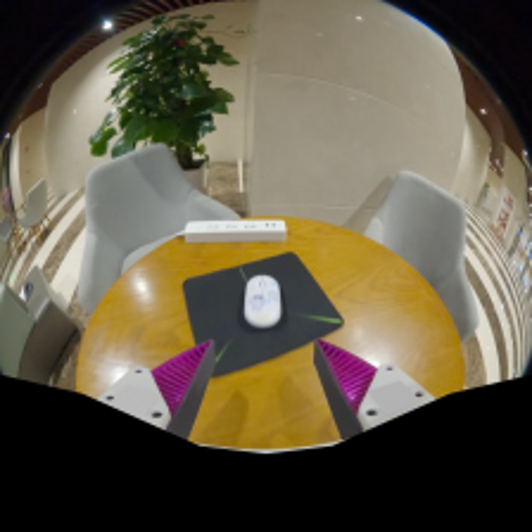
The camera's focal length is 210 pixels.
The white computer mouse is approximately 5.3 centimetres in width.
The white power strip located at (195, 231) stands 3.0 centimetres high.
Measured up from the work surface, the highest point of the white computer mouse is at 2.9 centimetres.
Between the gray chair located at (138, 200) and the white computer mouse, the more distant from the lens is the gray chair.
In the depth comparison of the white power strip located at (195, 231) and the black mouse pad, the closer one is the black mouse pad.
